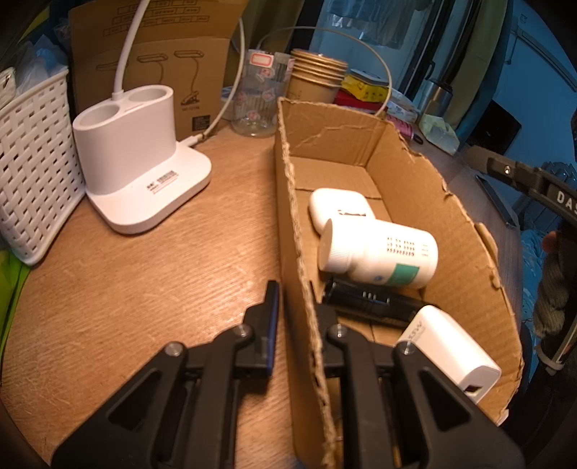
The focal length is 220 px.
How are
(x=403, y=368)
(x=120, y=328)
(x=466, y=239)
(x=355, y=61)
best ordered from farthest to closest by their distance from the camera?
(x=355, y=61) > (x=466, y=239) > (x=120, y=328) > (x=403, y=368)

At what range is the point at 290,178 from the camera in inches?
3.76

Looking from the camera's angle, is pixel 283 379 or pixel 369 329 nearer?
pixel 283 379

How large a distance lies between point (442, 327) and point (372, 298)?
4.6cm

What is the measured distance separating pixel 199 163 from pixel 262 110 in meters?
0.100

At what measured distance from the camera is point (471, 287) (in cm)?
10.5

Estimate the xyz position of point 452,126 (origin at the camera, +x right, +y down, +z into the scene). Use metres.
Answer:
(0.868, -0.558, 0.824)

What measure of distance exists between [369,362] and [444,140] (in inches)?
22.96

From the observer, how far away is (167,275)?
12.1 cm

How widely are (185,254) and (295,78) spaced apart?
0.741 ft

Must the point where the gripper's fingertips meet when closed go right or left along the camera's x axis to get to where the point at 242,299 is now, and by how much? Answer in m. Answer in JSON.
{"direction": "left", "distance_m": 0.026}

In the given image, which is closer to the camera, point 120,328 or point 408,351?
point 408,351

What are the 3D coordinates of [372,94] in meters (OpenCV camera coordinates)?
(0.178, -0.288, 0.372)

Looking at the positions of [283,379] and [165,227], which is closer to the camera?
[283,379]

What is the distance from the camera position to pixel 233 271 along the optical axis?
136 millimetres

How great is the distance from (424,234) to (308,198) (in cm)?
10.1

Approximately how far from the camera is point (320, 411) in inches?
1.92

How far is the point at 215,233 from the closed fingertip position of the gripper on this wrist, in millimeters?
64

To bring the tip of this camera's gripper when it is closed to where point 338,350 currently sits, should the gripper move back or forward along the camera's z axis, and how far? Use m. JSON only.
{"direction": "back", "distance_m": 0.059}

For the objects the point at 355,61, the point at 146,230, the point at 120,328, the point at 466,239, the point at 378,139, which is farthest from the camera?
the point at 355,61

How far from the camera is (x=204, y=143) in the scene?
21.7 centimetres

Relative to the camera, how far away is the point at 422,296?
148mm

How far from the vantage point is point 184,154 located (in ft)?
0.585

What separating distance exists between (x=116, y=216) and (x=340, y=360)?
16.0 cm

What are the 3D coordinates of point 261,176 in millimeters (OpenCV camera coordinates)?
(-24, -51, 198)

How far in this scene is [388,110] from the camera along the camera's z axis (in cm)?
45.9

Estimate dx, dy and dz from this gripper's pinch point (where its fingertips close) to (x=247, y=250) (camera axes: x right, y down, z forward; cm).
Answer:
(-2.6, -2.3, 1.7)
